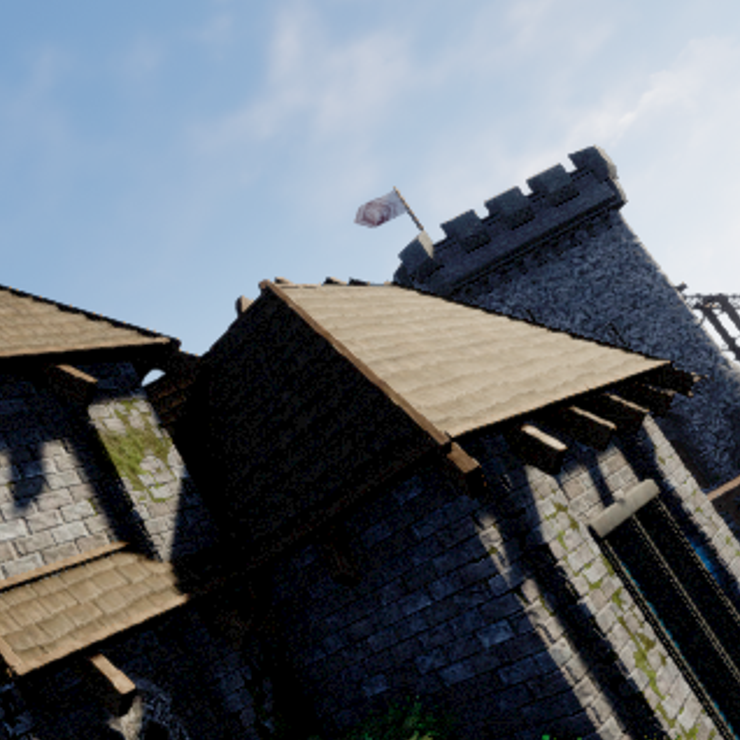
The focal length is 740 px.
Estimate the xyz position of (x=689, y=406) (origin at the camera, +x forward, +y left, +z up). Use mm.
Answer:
(37301, -14733, -1948)

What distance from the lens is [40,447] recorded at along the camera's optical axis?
751 cm

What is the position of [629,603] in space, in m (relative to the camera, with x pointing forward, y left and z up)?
(7.48, -2.49, -2.32)

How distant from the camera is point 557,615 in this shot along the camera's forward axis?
6835 millimetres

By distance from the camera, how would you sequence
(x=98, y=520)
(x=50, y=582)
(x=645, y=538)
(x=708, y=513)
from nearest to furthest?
(x=50, y=582) < (x=98, y=520) < (x=645, y=538) < (x=708, y=513)

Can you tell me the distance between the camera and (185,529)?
7.97 meters

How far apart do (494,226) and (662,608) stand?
105 feet

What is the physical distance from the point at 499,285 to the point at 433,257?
140 inches

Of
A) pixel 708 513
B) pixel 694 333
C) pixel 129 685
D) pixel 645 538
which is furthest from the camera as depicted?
pixel 694 333

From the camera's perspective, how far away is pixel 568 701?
6.39 metres

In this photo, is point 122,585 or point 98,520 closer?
point 122,585

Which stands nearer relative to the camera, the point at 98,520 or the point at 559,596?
the point at 559,596

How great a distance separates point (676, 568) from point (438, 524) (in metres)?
4.23

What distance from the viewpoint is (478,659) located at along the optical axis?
268 inches

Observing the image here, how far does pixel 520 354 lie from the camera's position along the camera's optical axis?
32.7 ft

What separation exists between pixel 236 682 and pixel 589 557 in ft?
12.3

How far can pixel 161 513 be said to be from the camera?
25.8ft

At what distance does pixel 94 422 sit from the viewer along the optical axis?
795 centimetres

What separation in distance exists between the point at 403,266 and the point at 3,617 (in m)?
35.6

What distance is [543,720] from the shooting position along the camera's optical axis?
652 centimetres

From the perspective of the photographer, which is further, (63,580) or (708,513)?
(708,513)

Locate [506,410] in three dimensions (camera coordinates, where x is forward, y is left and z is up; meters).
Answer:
(7.50, -1.29, -0.44)

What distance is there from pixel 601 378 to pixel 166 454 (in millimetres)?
5556
